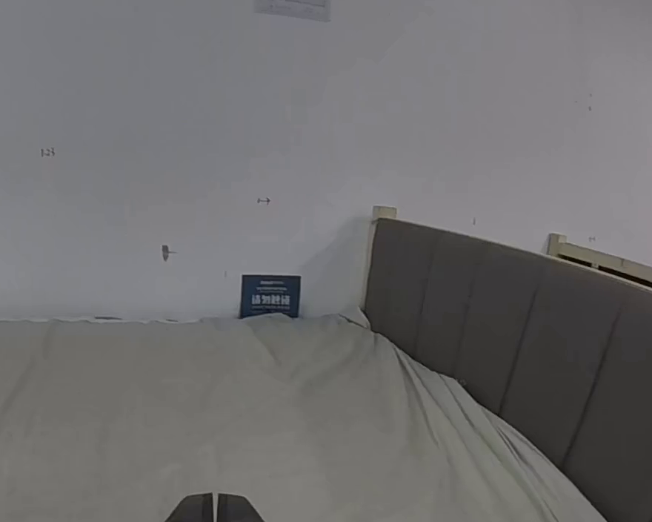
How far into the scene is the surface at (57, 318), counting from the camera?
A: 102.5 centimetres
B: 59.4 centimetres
A
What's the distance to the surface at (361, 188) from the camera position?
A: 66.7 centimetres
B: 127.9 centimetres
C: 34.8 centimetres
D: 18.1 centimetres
B
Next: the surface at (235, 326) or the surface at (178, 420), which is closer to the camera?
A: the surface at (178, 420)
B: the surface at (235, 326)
A
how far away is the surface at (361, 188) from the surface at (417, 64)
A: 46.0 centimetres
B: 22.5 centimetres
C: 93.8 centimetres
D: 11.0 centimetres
A
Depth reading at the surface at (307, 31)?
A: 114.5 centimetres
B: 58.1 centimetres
A
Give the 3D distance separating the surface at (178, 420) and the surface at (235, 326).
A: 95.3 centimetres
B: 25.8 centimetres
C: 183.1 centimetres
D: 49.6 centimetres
D
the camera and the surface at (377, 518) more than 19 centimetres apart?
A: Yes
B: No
A
